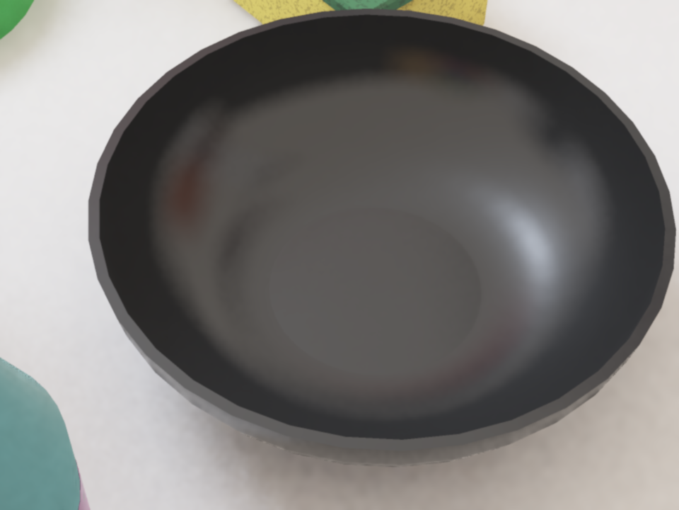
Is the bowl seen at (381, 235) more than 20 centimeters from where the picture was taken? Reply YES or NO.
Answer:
YES.
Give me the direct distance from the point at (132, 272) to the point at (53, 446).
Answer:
About 12.9 centimeters.
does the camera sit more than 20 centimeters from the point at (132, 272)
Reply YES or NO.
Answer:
YES.
